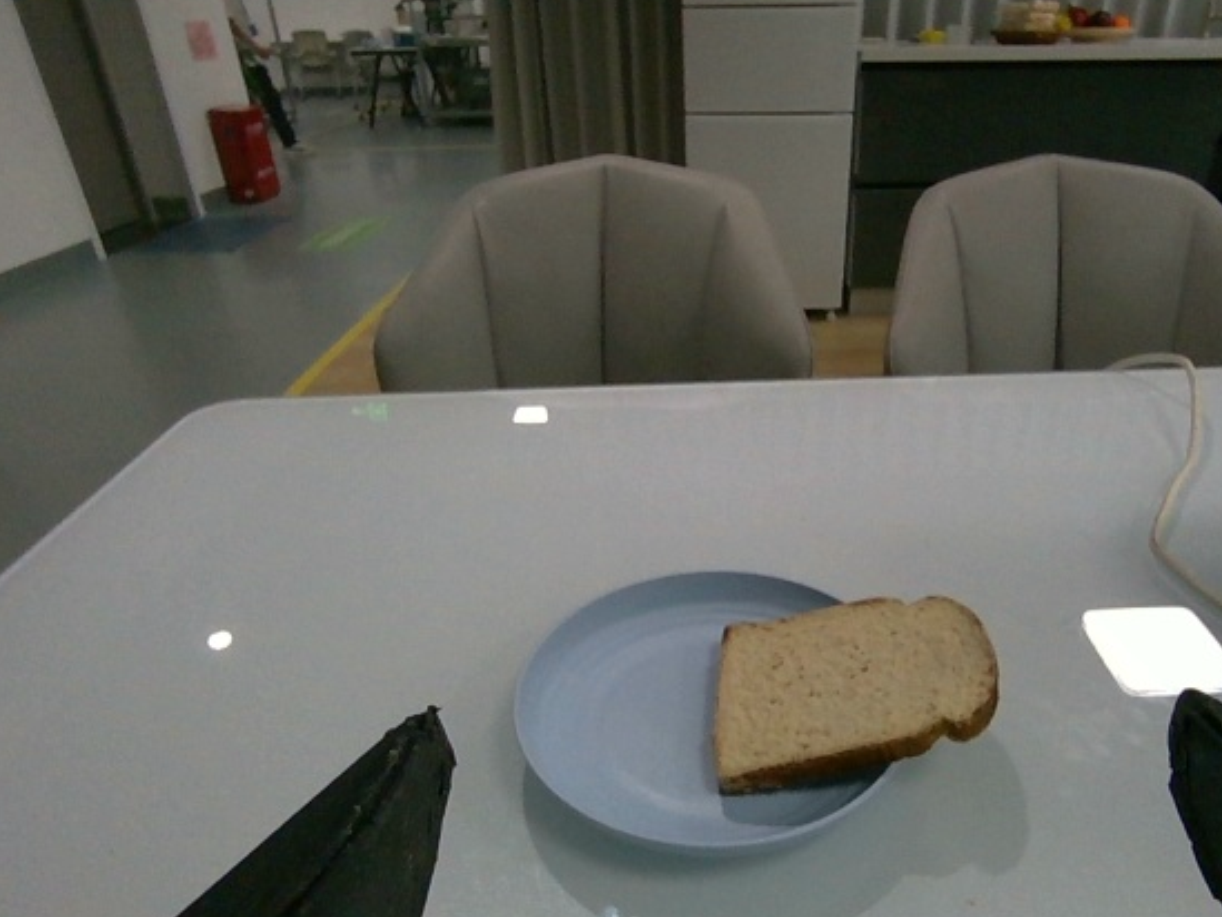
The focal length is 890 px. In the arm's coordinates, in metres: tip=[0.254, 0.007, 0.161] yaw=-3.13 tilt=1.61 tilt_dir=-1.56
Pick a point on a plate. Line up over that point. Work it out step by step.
Plate: at (626, 715)
Going straight down, the gripper lands: below the image
Error right in the image ≈ -0.038 m
Error up in the image ≈ 0.280 m
Image right, in the arm's axes = (cos(yaw), sin(yaw)) = (cos(-3.13), sin(-3.13)) = (-1.000, -0.012)
Image up, in the arm's axes = (-sin(yaw), cos(yaw)) = (0.012, -1.000)
Move = error right × image right + error up × image up = -0.038 × (-1.000, -0.012) + 0.280 × (0.012, -1.000) = (0.041, -0.280) m
New position = tip + move = (0.254, 0.007) + (0.041, -0.280) = (0.295, -0.273) m
Length of the move = √(0.041² + (-0.280)²) = 0.283 m
Already lined up (within 0.02 m)? 0.283 ≥ 0.02, so no
